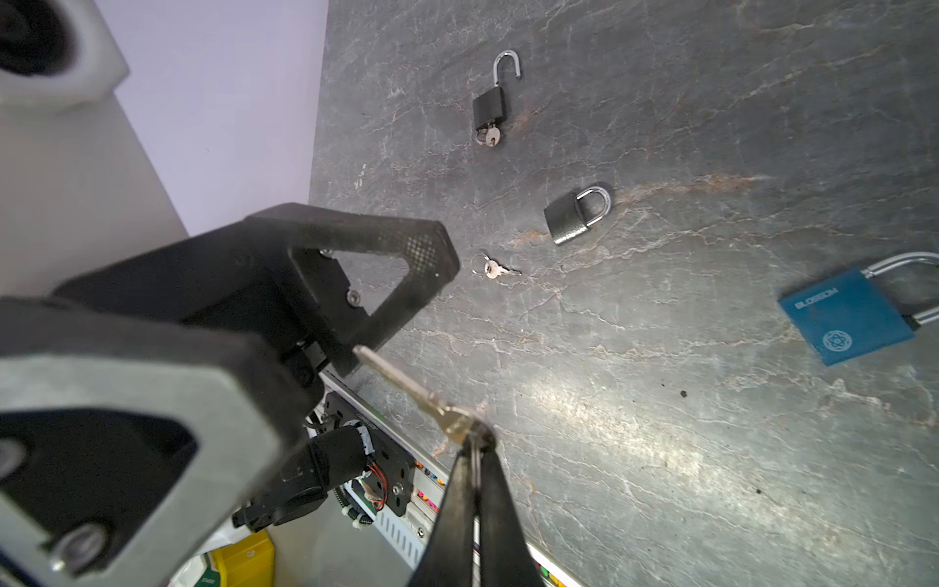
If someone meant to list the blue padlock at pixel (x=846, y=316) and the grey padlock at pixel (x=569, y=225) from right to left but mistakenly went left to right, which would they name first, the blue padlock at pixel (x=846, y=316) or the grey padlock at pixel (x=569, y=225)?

The grey padlock.

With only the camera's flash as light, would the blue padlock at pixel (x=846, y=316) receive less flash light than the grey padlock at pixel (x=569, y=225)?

No.

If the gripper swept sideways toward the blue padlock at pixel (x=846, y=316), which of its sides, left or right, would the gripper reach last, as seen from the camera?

Right.

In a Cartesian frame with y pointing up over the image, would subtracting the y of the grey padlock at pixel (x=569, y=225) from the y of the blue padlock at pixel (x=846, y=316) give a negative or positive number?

Negative.

